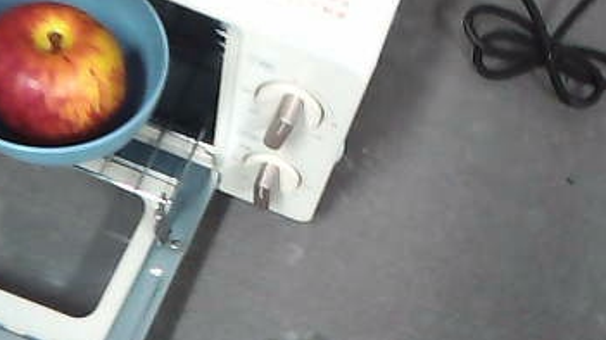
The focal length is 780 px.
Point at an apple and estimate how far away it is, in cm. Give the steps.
Position in the image: (50, 62)
Edges: (43, 3), (63, 143)
Apparent size = sqrt((63 - 43)**2 + (143 - 3)**2) = 141 px
True size ~ 7.4 cm
Distance from the camera = focal length * true size / apparent size = 780 * 7.4 / 141 = 40.9 cm
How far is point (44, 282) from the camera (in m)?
0.497
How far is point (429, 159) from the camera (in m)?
0.584
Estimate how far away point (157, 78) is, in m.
0.423
